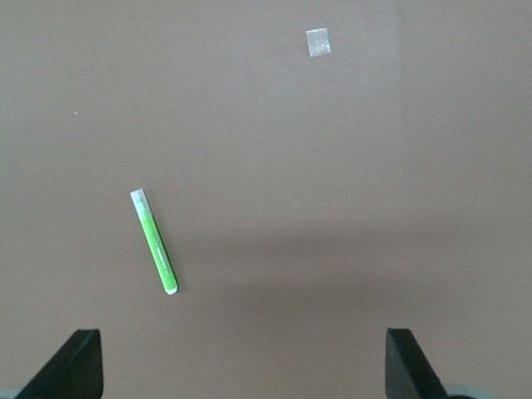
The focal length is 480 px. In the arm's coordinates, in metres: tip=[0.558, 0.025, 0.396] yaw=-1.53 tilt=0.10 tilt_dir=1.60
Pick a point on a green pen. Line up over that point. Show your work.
Green pen: pixel (138, 196)
Spot straight below the gripper: (300, 181)
Offset right in the image ~ -0.193 m
Offset up in the image ~ -0.017 m
Image right, in the arm's axes = (cos(yaw), sin(yaw)) = (cos(-1.53), sin(-1.53)) = (0.041, -0.999)
Image up, in the arm's axes = (-sin(yaw), cos(yaw)) = (0.999, 0.041)
Move = offset right * image right + offset up * image up = -0.193 * (0.041, -0.999) + (-0.017) * (0.999, 0.041) = (-0.025, 0.192) m
Goal = tip + move = (0.558, 0.025) + (-0.025, 0.192) = (0.533, 0.217) m
Distance to move = sqrt((-0.025)**2 + 0.192**2) = 0.194 m
Lined up before moving (within 0.02 m)? 0.194 >= 0.02, so no
